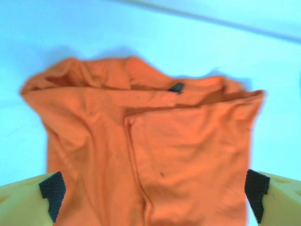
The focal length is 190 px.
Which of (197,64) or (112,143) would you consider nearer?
(112,143)

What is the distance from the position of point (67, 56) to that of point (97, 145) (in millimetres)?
102

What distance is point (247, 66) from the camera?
29.2 centimetres

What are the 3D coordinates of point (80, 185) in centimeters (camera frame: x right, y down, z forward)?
(-7.3, 7.6, 19.2)

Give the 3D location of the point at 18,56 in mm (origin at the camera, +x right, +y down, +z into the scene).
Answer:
(-132, -57, 184)

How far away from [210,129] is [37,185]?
0.722 feet

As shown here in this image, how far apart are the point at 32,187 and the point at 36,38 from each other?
0.572ft

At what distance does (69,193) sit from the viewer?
0.188m

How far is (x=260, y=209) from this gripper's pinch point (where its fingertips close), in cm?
5.0

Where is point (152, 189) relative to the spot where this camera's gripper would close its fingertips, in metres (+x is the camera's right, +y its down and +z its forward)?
(0.000, 0.056, 0.124)

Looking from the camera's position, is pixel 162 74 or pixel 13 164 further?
pixel 162 74

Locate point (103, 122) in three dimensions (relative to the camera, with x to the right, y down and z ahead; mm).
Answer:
(-53, 11, 206)

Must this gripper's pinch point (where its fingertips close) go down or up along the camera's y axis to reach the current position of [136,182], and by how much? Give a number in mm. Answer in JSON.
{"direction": "down", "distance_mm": 46}

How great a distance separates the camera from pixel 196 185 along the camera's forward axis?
240 millimetres

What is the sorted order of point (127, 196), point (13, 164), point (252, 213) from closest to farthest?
point (13, 164), point (127, 196), point (252, 213)

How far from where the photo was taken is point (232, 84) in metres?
0.277

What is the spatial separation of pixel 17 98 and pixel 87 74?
0.072 metres

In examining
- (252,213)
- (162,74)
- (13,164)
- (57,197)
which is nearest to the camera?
(57,197)

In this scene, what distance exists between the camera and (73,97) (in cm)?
19.4

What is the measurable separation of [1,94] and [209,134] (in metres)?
0.242

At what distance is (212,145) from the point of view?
252mm

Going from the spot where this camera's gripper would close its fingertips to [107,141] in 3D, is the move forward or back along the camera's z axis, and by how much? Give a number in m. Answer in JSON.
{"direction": "forward", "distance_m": 0.112}

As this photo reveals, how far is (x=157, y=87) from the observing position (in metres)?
0.234

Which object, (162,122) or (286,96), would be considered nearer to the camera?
(162,122)

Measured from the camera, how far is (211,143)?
25.2cm

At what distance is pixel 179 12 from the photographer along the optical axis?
0.255 meters
